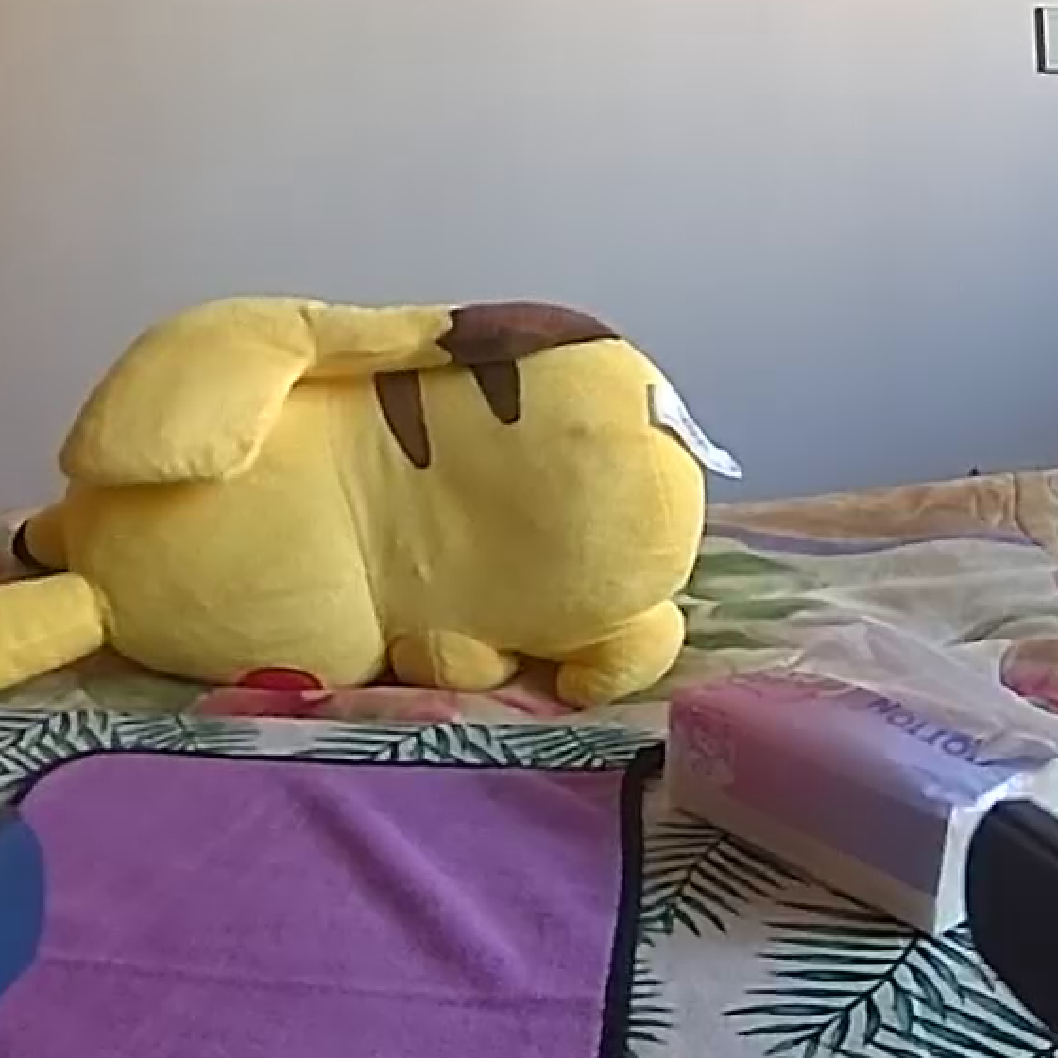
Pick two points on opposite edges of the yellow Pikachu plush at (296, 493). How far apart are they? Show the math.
True size ≈ 21.7 cm
Edges: (296, 670), (297, 300)
Size in the image = √((297 - 296)² + (670 - 300)²) = 370 px
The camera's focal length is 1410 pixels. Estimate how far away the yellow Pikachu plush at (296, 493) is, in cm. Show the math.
Depth = focal length × true size / size in the image = 1410 × 21.7 / 370 = 82.7 cm
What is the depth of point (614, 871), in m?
0.539
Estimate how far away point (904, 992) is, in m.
0.450
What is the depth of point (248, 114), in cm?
179.4
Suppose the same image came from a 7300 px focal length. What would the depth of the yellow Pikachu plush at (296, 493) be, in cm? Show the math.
Depth = focal length × true size / size in the image = 7300 × 21.7 / 370 = 428.1 cm
